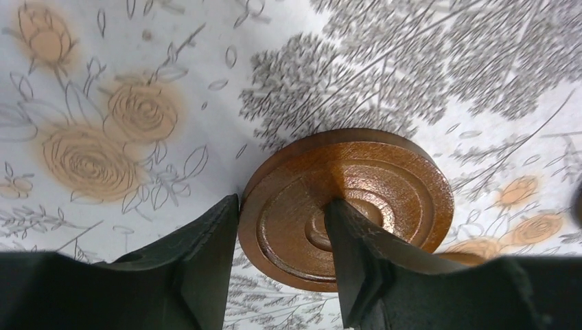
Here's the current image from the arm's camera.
more remote of point <560, 266> and point <489, 71>: point <489, 71>
more remote of point <291, 15> and point <144, 257>: point <291, 15>
more remote of point <36, 158> and point <214, 216>: point <36, 158>
point <388, 117> camera depth (cm): 12.6
distance from point <291, 15> to point <144, 257> (cm): 8.8
